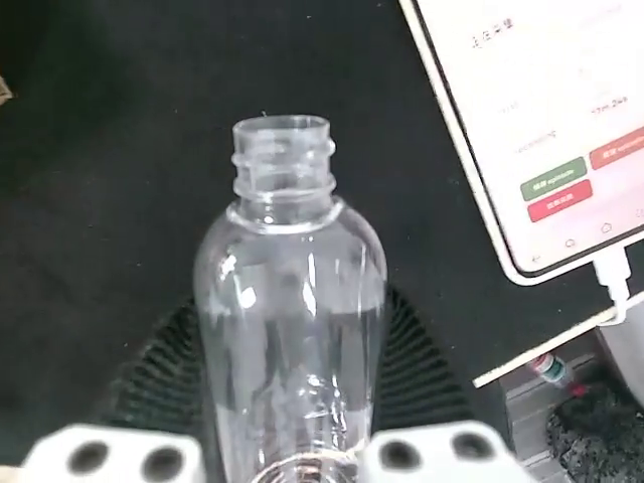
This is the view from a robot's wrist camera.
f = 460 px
**Depth to the phone near (543,121), please. Tell me briefly.**
0.159 m or so.

**How far apart, point to point, are the surface at (435,169) and the phone near (543,121)? Tell me briefly.**
approx 0.039 m

**distance camera the surface at (555,143)
Tell me briefly.**
0.162 m.

**What's the depth to the surface at (617,200)? Tell me briefly.**
Its depth is about 0.171 m.

**Tell which is farther away: the surface at (574,452) or the surface at (435,169). Tell me briefly.**
The more distant is the surface at (574,452).

